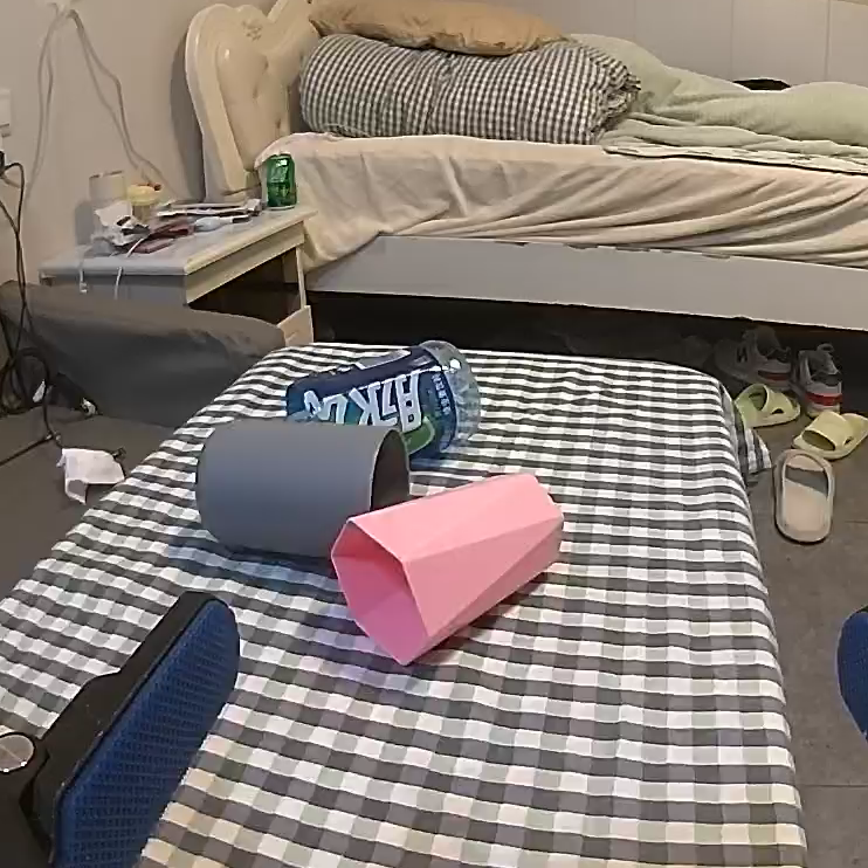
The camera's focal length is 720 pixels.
If this shot were printed on clear film and looked at from the back, would the pink cup at <422, 565> appear on the right or left of the plain grey cylindrical cup at <280, 486>? Answer: left
If the robot grabbed at the view's centre and missed the plain grey cylindrical cup at <280, 486>, on which side of the plain grey cylindrical cup at <280, 486> did that attempt land, right or left? Answer: right
If the pink cup at <422, 565> were moved to exactly where the blue bottle at <422, 391> is, would it look smaller in the photo? Answer: yes
